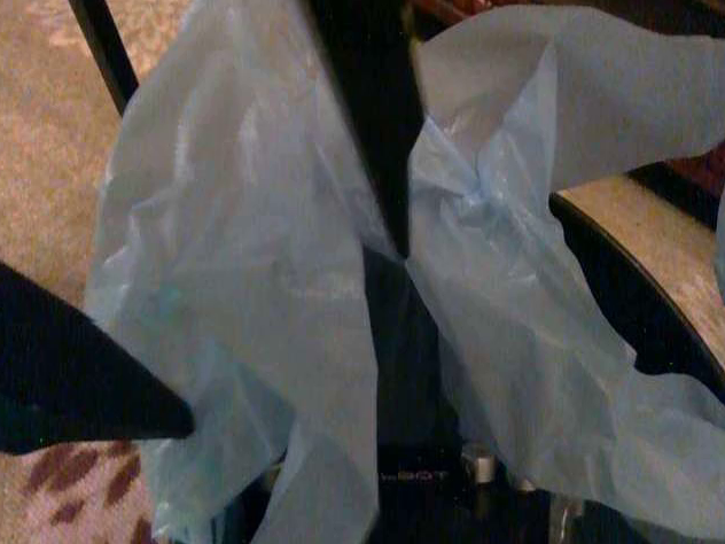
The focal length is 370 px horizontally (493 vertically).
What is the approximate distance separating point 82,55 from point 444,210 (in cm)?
59.4

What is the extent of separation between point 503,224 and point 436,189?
0.027m

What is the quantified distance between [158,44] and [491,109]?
2.027 feet

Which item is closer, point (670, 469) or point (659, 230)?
point (670, 469)

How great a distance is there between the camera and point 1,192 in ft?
1.291

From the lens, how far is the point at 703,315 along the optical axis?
0.607 metres

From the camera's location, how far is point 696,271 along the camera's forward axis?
65.8cm

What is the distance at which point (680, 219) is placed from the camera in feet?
2.364

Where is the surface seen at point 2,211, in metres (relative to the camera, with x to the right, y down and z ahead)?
(-0.371, -0.047, 0.386)

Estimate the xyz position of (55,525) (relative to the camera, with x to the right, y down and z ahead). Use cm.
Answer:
(-23.9, 14.8, 28.9)

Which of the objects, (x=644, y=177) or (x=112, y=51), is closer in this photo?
(x=112, y=51)

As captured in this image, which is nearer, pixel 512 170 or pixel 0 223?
pixel 512 170

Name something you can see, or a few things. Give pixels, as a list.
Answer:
- garbage bag (248, 259)

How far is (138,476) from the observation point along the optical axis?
31.7cm

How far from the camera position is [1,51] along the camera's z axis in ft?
1.567

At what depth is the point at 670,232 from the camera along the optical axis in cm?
69.3

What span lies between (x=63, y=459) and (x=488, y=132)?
0.377 m

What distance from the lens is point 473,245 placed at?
5.49 inches
